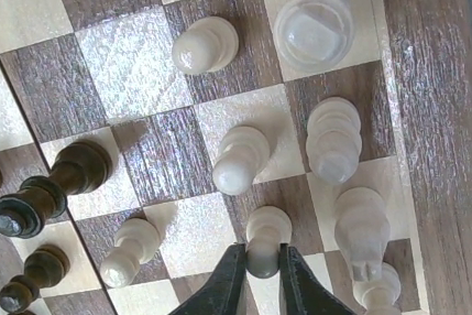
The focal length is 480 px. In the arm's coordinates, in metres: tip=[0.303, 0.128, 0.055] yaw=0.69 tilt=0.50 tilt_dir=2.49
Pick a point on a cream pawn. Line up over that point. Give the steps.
Cream pawn: at (269, 225)
Where the gripper would land: (267, 240)
Offset right in the image: about 0.000 m
Offset up in the image: about 0.004 m
Image right, in the arm's axes = (cos(yaw), sin(yaw)) = (cos(0.69), sin(0.69)) = (0.771, 0.637)
Image up, in the arm's axes = (-sin(yaw), cos(yaw)) = (-0.637, 0.771)
Move = offset right * image right + offset up * image up = 0.000 * (0.771, 0.637) + 0.004 * (-0.637, 0.771) = (-0.003, 0.003) m
Target = tip + move = (0.303, 0.128) + (-0.003, 0.003) = (0.300, 0.131) m
Distance to move = sqrt((-0.003)^2 + 0.003^2) = 0.004 m
Lined up before moving (within 0.02 m)? 0.004 < 0.02, so yes
